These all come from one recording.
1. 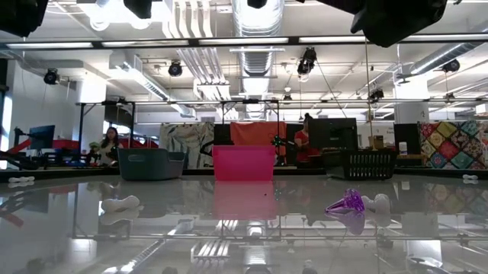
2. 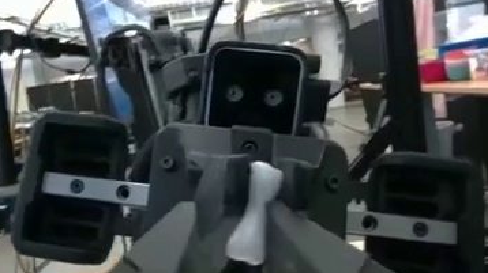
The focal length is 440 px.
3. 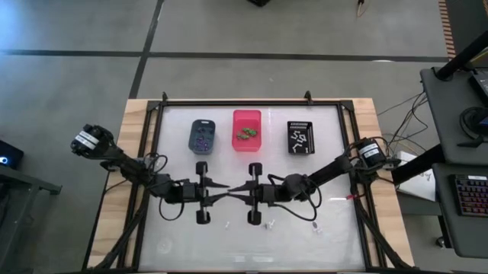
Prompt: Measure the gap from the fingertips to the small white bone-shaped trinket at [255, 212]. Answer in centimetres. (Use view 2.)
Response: The gap is 0.6 cm.

